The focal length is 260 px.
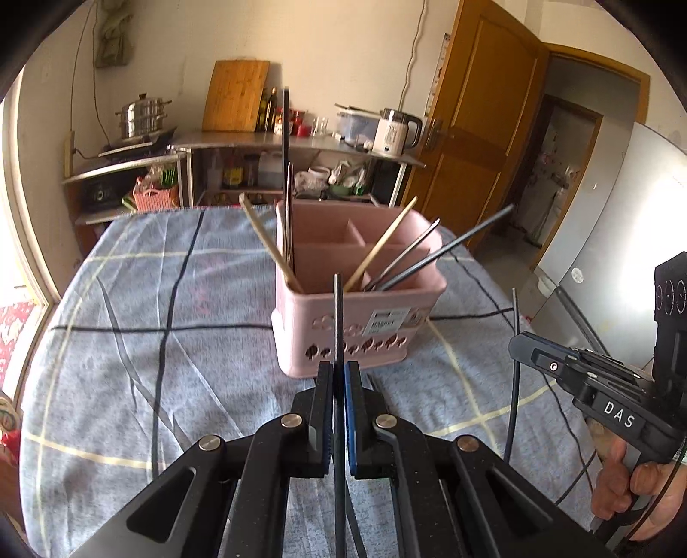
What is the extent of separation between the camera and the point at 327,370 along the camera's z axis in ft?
0.362

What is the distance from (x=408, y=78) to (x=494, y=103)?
54.2 cm

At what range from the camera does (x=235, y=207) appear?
475mm

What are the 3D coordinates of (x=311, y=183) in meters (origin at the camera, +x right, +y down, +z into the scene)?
(-0.164, -0.655, 1.372)

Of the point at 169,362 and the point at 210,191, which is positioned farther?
the point at 210,191

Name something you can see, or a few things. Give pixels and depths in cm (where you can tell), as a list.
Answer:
- blue blanket (150, 344): 23.2 cm
- pink caddy (349, 326)

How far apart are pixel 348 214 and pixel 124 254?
0.368 meters

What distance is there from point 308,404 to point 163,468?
0.182 meters

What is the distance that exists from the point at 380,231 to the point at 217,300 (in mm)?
207

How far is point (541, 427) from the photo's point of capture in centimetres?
24.1

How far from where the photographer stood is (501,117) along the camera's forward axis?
1.069m

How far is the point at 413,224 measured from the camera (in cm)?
26.4

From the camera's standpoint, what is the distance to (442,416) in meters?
0.245

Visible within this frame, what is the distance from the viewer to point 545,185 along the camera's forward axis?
2.499 meters

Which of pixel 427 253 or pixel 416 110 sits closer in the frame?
pixel 427 253

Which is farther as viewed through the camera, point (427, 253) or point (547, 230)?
point (547, 230)

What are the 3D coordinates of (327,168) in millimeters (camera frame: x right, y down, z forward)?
(-75, -789, 1445)

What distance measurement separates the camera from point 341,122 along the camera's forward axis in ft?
3.939
